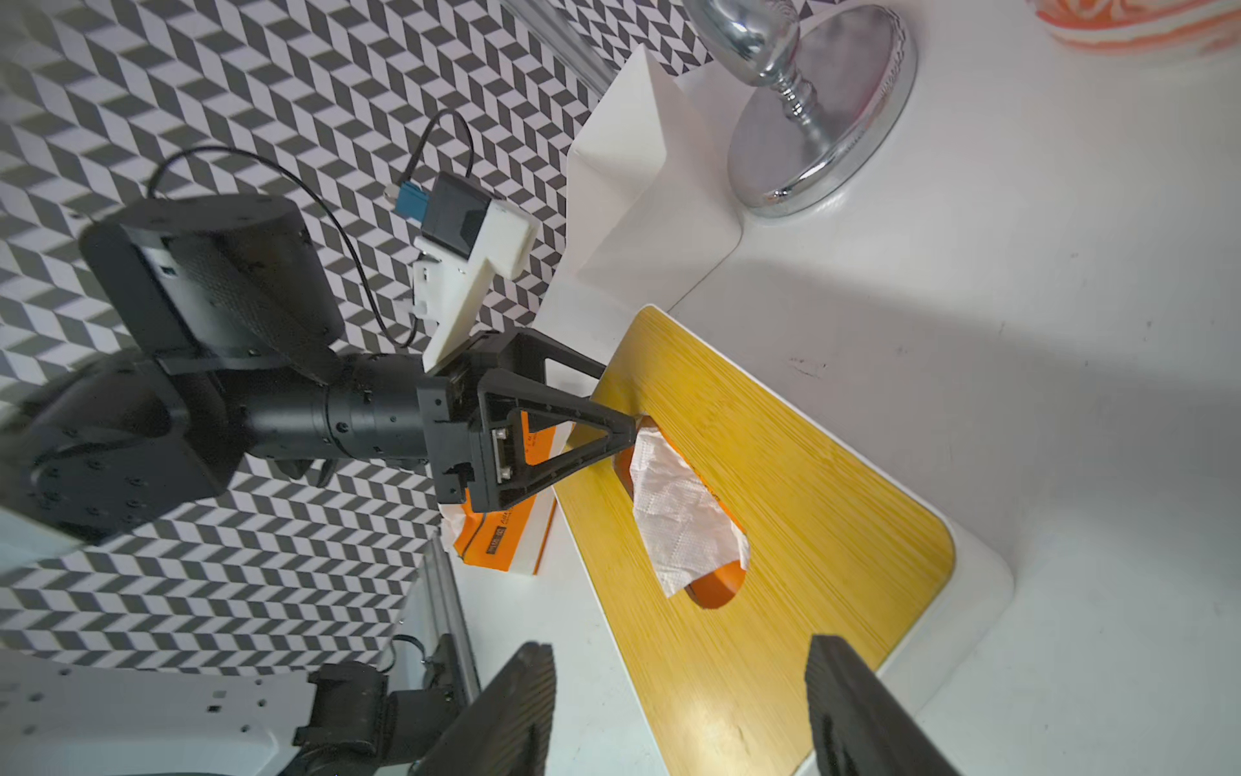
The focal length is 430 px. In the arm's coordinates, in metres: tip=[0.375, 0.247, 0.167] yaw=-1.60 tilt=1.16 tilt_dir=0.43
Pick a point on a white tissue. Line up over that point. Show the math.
White tissue: at (695, 540)
Where the gripper would land: (791, 655)
Gap right in the image ≈ -0.038 m
Gap up in the image ≈ 0.038 m
Image right, in the arm's axes = (cos(yaw), sin(yaw)) = (cos(-1.60), sin(-1.60)) = (-0.029, -1.000)
Image up, in the arm's axes = (-sin(yaw), cos(yaw)) = (1.000, -0.029)
Move = gap right · image right + gap up · image up = -0.038 · (-0.029, -1.000) + 0.038 · (1.000, -0.029) = (0.039, 0.037) m
Target = tip + move = (0.375, 0.247) + (0.039, 0.037) = (0.414, 0.284) m
Distance to move = √(0.039² + 0.037²) = 0.054 m
Lined up to begin with (within 0.02 m)? 0.054 ≥ 0.02, so no
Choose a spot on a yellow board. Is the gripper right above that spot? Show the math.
Yellow board: at (850, 564)
Where the gripper would land: (791, 655)
Gap right in the image ≈ 0.024 m
Gap up in the image ≈ 0.022 m
Image right, in the arm's axes = (cos(yaw), sin(yaw)) = (cos(-1.60), sin(-1.60)) = (-0.029, -1.000)
Image up, in the arm's axes = (-sin(yaw), cos(yaw)) = (1.000, -0.029)
Move = gap right · image right + gap up · image up = 0.024 · (-0.029, -1.000) + 0.022 · (1.000, -0.029) = (0.021, -0.025) m
Target = tip + move = (0.375, 0.247) + (0.021, -0.025) = (0.396, 0.222) m
Distance to move = √(0.021² + (-0.025)²) = 0.033 m
Lined up (within 0.02 m)? 0.033 ≥ 0.02, so no
